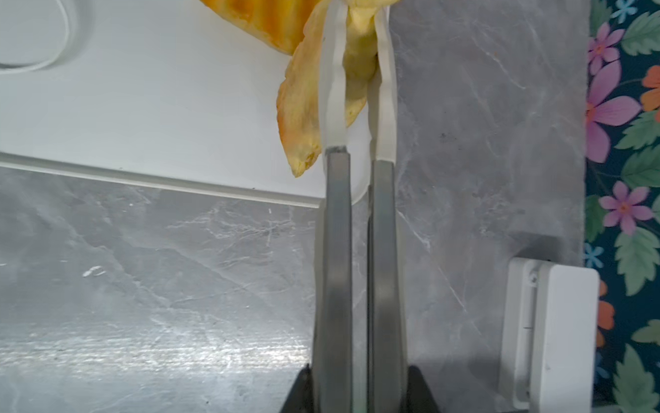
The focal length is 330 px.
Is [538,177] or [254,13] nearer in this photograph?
[254,13]

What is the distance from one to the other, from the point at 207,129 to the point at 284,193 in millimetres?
81

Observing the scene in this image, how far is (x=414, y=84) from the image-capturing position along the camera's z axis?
0.332 metres

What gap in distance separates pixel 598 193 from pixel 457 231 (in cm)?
25.3

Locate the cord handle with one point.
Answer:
[64, 9]

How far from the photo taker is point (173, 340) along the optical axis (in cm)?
28.2

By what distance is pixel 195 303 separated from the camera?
285mm

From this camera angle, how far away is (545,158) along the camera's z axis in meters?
0.371

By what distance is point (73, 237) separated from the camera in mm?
266

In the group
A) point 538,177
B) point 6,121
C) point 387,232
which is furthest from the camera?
point 538,177

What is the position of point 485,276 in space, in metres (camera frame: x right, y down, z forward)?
(0.168, 0.069, 0.350)

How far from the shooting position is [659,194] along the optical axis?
1.183ft

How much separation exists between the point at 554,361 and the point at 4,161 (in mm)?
474

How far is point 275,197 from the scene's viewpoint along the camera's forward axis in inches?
11.78

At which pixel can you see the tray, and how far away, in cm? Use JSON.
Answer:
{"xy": [126, 112], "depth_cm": 27.2}

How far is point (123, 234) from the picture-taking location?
274 mm

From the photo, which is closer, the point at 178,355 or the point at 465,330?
the point at 178,355

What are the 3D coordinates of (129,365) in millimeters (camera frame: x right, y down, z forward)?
(-152, 113, 275)

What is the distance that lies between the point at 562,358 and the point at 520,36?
32.4 cm
